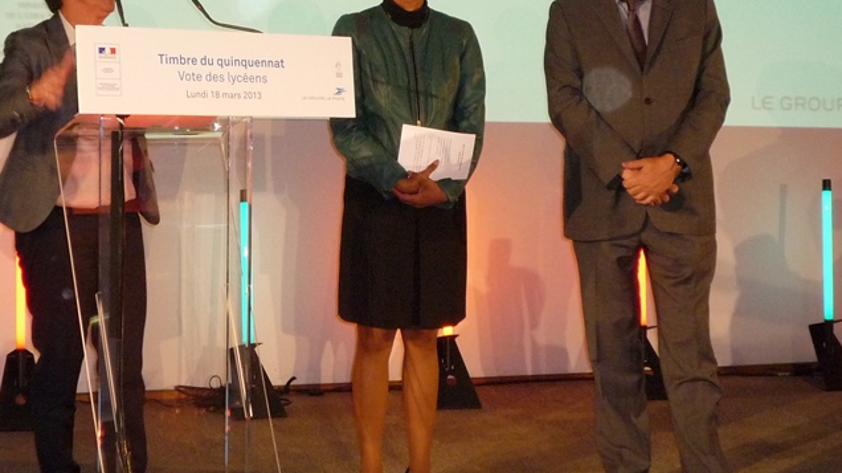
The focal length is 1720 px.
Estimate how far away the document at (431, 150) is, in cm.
483.0
